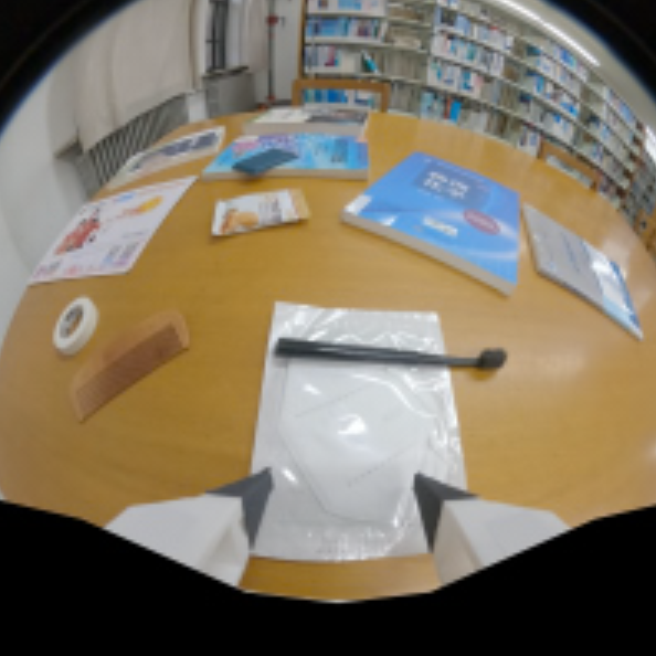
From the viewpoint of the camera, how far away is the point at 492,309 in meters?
0.248

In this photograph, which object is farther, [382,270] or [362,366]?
[382,270]

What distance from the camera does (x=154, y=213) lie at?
0.337 meters

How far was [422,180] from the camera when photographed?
0.365m

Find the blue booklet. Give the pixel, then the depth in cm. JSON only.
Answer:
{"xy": [438, 210], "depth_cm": 31.9}

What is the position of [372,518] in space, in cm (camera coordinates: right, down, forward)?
(2.6, 11.4, 14.5)

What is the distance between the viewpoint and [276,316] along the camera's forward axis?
0.228m

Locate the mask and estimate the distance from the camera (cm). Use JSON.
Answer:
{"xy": [359, 452], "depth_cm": 17.0}

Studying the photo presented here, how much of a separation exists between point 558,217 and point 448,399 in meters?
0.494

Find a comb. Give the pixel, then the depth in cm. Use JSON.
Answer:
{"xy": [127, 366], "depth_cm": 20.0}

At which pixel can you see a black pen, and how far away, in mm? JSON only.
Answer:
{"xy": [389, 356], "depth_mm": 207}

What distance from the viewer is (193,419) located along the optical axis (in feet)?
0.600

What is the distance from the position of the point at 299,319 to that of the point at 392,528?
165mm

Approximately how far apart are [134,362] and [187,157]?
45.5cm

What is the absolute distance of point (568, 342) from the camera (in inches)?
8.99

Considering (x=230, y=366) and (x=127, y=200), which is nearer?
(x=230, y=366)

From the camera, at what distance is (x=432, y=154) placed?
472mm

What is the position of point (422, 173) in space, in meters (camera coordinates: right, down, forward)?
(0.140, -0.237, 0.379)

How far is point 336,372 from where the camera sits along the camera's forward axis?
0.203m

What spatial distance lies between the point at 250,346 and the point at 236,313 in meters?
0.036

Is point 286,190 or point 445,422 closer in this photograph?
point 445,422
